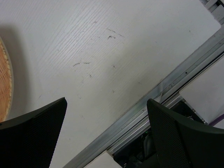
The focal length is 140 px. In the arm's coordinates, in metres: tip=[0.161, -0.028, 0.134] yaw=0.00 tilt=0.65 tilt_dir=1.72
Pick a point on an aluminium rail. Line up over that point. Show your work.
Aluminium rail: at (168, 87)
Going straight down, the gripper lands at: (116, 79)
Gap right in the image ≈ 0.105 m
Gap up in the image ≈ -0.016 m
Image right, in the arm's axes = (cos(yaw), sin(yaw)) = (cos(0.00), sin(0.00)) = (1.000, 0.000)
Image up, in the arm's axes = (-sin(yaw), cos(yaw)) = (0.000, 1.000)
Move = gap right * image right + gap up * image up = 0.105 * (1.000, 0.000) + (-0.016) * (0.000, 1.000) = (0.105, -0.016) m
Target = tip + move = (0.161, -0.028) + (0.105, -0.016) = (0.266, -0.044) m
Length of the move = sqrt(0.105^2 + (-0.016)^2) = 0.106 m
Already lined up (within 0.02 m)? 0.106 >= 0.02, so no
